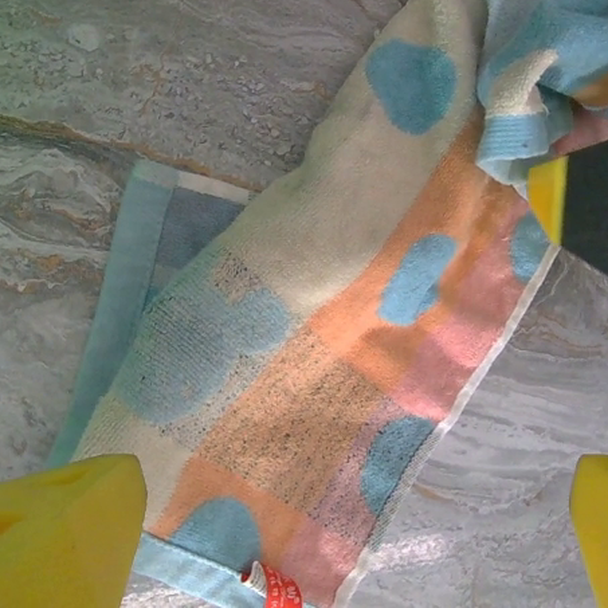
L/R offset from the gripper to the towel at (294, 336) = left by 2.3 centimetres
the towel at (294, 336) offset from the jaw tips along pointing direction = 10.1 centimetres
